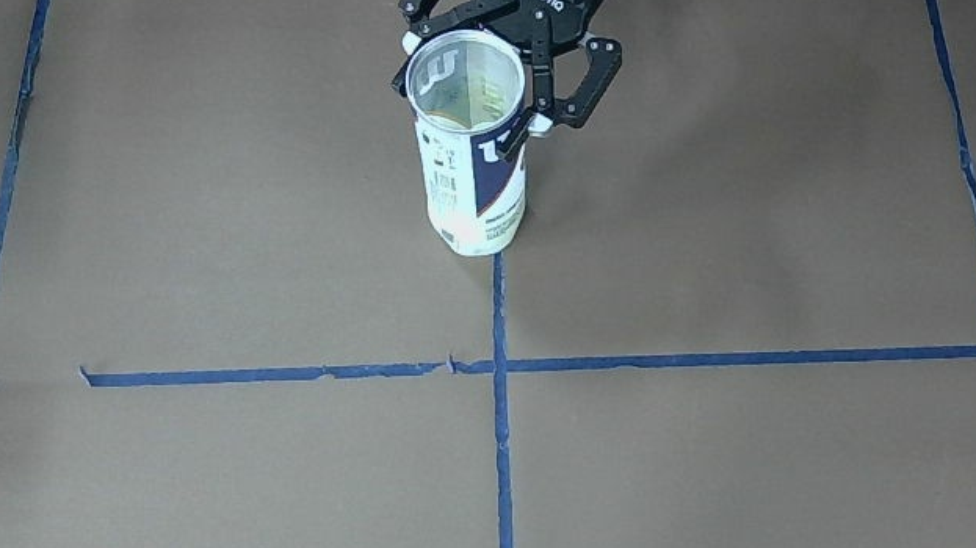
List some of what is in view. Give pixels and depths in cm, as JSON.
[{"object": "clear tennis ball can", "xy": [466, 86], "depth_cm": 76.0}]
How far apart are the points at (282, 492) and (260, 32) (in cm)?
40.5
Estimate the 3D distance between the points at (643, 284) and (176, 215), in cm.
38.2
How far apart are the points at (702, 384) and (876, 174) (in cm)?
24.5
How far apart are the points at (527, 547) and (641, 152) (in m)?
0.340
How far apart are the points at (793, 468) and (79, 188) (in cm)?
61.0
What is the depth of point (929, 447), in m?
0.821
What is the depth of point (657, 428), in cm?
82.0
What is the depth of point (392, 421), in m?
0.814
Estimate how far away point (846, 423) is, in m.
0.829
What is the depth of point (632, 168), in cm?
91.4
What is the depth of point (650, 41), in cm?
96.2
